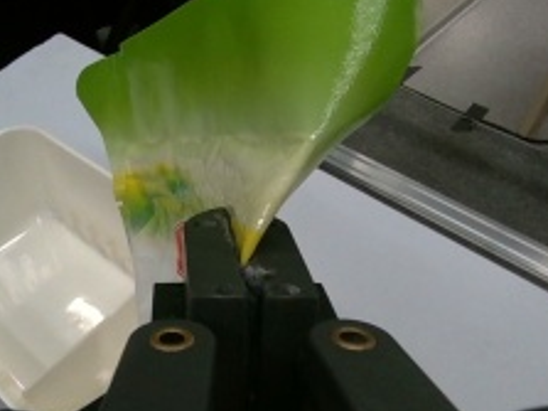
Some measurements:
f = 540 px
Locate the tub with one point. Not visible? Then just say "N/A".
(x=13, y=276)
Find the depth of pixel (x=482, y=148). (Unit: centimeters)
149.5
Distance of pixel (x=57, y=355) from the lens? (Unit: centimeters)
36.3
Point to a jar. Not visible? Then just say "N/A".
N/A
